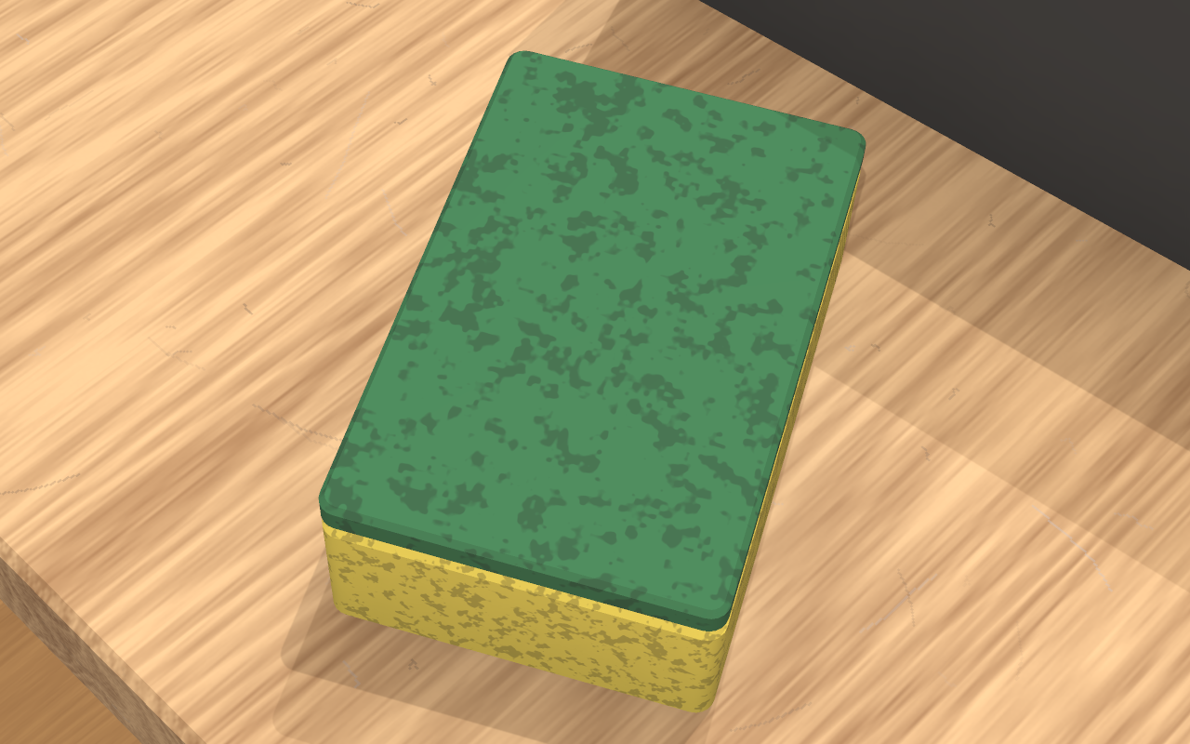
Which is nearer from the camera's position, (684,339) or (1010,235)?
(684,339)

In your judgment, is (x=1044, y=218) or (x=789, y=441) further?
(x=1044, y=218)

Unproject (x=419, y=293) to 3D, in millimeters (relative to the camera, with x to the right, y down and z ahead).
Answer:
(-28, -13, 345)

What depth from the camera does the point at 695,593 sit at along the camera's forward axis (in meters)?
0.32

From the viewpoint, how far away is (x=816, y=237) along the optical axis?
35.4 cm

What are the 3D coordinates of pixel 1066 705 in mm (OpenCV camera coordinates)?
(77, 54, 345)

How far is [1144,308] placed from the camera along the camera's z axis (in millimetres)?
392

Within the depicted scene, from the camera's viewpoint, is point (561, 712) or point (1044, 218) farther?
point (1044, 218)

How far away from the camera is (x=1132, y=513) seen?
0.37 m

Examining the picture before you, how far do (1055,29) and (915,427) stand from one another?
0.07m

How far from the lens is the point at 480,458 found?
32.7cm

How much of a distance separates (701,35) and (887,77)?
0.130 ft

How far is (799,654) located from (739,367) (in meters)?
0.05

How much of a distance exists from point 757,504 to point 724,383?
0.02 metres

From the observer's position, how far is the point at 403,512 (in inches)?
12.65

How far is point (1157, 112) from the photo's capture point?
37.5 cm

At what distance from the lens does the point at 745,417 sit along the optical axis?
0.33m
